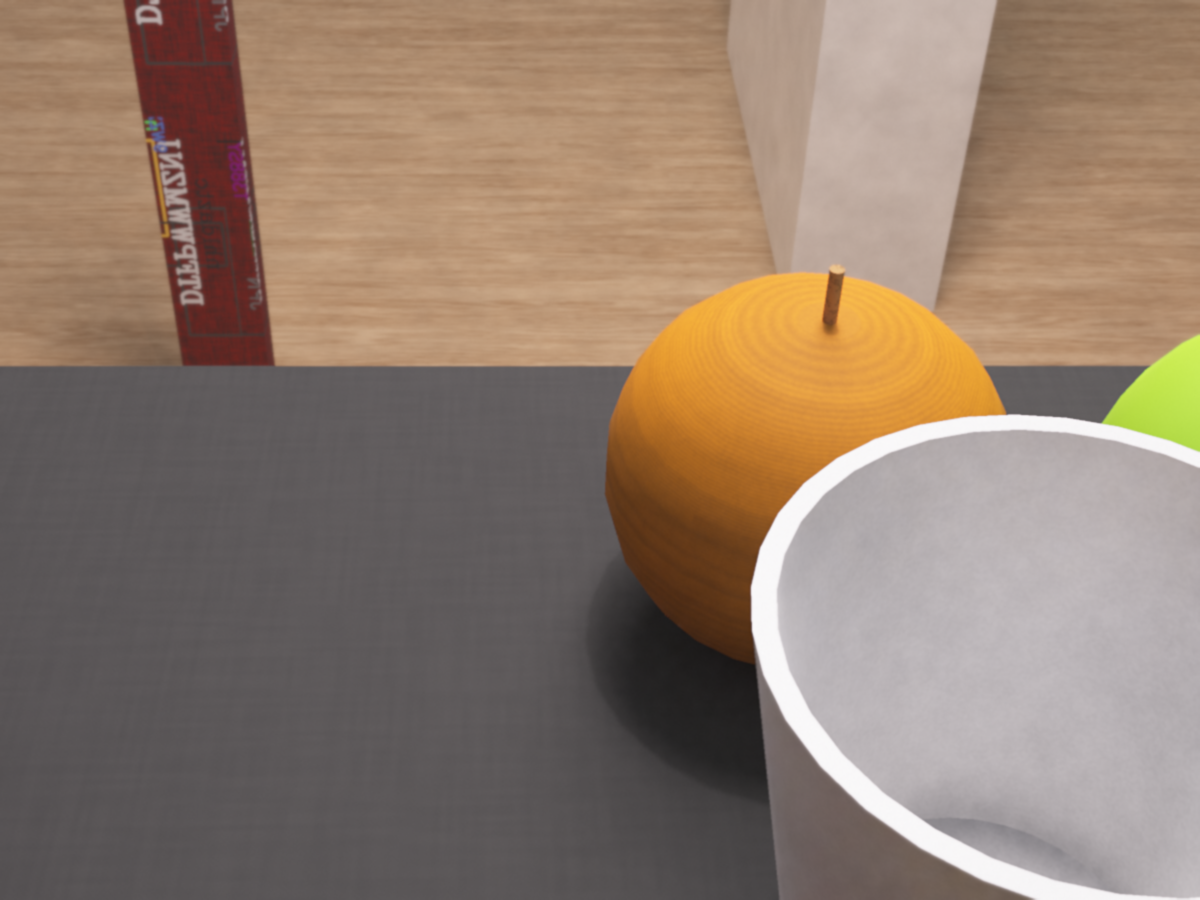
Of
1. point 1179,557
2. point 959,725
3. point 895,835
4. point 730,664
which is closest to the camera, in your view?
point 895,835

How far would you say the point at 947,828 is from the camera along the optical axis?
0.271 meters

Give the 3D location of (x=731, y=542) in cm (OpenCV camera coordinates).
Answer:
(2.1, 1.5, 26.3)

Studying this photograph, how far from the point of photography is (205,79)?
1.318 meters

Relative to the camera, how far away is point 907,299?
0.941 ft

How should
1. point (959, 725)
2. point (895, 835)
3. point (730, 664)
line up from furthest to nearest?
point (730, 664) → point (959, 725) → point (895, 835)

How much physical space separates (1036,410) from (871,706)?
130mm

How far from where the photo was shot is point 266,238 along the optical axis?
71.75 inches

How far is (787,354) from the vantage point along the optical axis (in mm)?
266

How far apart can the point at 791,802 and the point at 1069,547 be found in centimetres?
6.7

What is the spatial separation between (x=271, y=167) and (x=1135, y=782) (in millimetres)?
1787

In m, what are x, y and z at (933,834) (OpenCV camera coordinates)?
(0.036, 0.042, 0.181)

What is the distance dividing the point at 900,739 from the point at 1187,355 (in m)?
0.080

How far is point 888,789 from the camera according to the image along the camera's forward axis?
10.44 inches

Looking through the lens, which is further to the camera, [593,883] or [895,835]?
[593,883]

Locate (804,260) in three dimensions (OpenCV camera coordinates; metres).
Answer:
(0.211, -0.195, 1.704)

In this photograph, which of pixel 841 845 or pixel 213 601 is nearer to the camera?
pixel 841 845

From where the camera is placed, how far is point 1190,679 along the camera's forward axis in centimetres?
24.1

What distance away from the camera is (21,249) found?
70.46 inches

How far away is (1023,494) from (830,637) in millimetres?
35

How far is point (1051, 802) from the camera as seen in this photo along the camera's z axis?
0.266 m

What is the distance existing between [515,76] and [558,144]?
0.178 metres

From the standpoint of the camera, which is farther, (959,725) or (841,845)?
(959,725)
